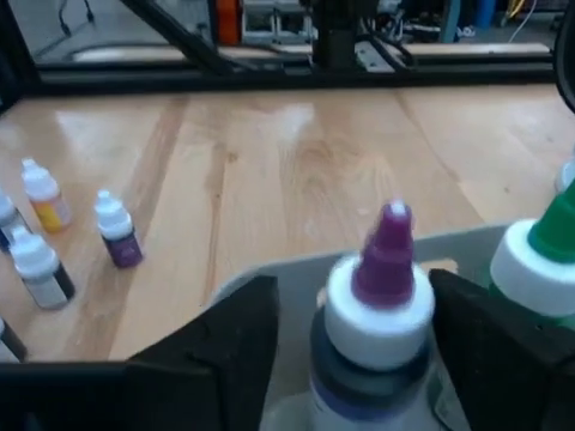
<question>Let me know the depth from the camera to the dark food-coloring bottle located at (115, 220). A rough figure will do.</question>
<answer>around 217 mm</answer>
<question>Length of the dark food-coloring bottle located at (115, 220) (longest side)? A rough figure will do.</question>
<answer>around 48 mm</answer>
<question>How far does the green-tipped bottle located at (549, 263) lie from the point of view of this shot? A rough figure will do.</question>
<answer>around 105 mm</answer>
